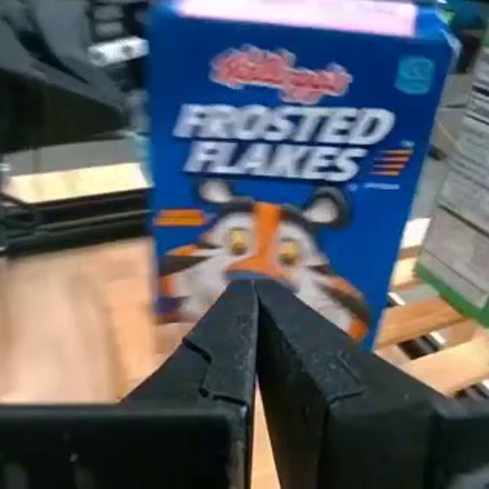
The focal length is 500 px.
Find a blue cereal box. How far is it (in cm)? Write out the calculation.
Pixel: (299, 73)
Edge pixels: (151, 142), (418, 177)
Apparent size = sqrt((418 - 151)^2 + (177 - 142)^2) = 269 px
True size ≈ 7.1 cm
Distance = focal length * true size / apparent size = 500 * 7.1 / 269 = 13.2 cm
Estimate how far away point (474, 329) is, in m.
0.209
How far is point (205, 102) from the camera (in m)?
0.125
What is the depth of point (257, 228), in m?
0.143
